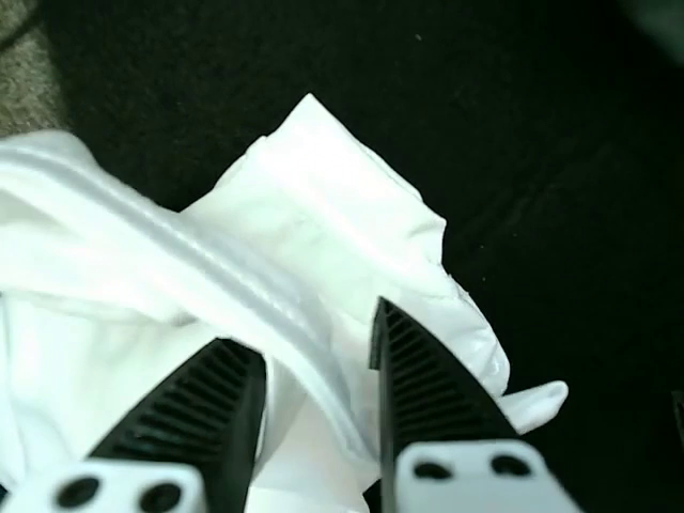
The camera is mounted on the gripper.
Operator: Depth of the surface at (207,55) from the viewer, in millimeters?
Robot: 149
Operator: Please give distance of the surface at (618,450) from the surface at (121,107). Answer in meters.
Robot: 0.199
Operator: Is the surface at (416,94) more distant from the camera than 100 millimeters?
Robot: Yes.
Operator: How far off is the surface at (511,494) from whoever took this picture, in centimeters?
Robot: 7.2
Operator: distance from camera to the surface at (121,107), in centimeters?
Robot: 15.3
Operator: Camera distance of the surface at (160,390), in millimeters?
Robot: 95
